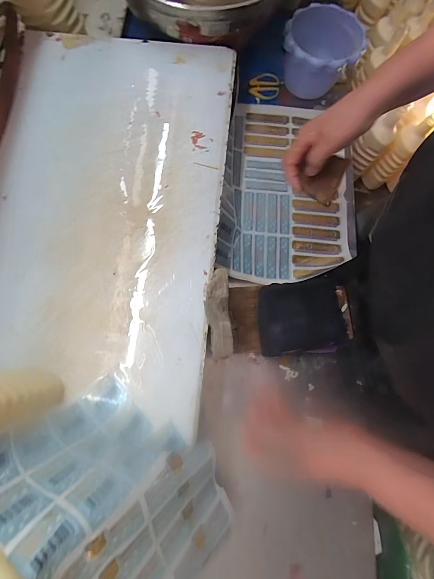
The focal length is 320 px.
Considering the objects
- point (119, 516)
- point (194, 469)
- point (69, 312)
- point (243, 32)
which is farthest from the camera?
point (243, 32)

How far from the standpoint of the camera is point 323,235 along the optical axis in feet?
2.058

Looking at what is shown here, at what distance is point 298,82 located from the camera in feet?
2.132

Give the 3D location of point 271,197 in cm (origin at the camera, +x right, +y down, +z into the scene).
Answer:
(10.6, -18.5, 63.1)

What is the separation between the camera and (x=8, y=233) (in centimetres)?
44.2

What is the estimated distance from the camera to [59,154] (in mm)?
475

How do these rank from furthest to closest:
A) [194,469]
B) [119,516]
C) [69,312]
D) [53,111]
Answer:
1. [53,111]
2. [69,312]
3. [194,469]
4. [119,516]

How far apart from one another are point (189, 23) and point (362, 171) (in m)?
0.599

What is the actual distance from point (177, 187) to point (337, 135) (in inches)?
9.04

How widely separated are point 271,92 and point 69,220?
1.713ft

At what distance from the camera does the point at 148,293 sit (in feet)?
1.461

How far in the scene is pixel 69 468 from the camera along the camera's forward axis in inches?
13.08

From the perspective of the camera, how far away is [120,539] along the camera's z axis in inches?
12.38

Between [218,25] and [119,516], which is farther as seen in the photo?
[218,25]

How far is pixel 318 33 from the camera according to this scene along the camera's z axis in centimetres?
59.9

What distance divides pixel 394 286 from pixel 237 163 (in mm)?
428

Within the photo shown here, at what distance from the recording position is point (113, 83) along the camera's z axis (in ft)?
1.620

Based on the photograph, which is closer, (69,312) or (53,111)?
(69,312)

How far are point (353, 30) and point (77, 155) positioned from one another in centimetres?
58.2

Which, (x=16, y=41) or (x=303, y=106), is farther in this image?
(x=303, y=106)

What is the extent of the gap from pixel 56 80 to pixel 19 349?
0.441 meters

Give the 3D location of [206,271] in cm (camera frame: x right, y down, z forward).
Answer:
(-1.7, -2.7, 46.0)

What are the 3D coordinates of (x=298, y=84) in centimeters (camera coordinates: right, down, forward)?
(16.9, -43.2, 65.6)
